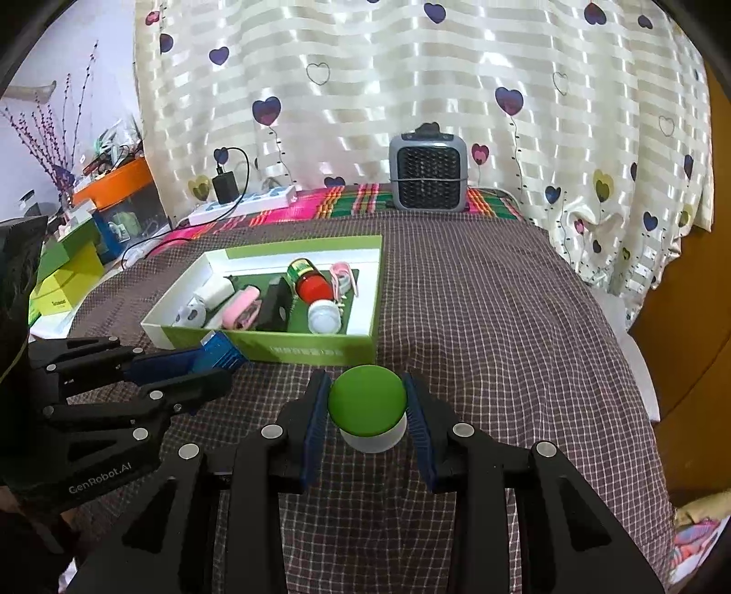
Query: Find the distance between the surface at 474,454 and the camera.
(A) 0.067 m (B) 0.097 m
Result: (A)
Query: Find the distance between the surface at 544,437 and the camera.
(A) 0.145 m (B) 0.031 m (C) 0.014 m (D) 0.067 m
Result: (A)
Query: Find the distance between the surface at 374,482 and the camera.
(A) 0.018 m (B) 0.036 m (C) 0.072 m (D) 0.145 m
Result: (D)
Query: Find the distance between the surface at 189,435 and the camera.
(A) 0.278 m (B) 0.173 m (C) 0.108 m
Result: (B)
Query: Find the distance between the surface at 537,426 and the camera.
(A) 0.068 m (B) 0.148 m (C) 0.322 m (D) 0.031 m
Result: (B)
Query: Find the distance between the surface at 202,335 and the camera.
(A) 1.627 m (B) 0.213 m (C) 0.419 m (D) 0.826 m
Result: (B)
